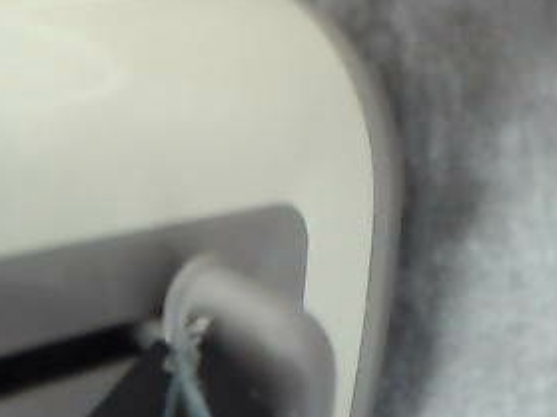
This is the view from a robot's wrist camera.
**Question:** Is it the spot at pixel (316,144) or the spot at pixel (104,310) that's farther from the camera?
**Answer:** the spot at pixel (316,144)

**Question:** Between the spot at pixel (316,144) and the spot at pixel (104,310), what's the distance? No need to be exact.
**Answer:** 54 mm

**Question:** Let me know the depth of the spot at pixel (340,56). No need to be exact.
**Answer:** 181 mm

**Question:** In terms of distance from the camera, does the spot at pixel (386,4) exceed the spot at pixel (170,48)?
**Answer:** yes

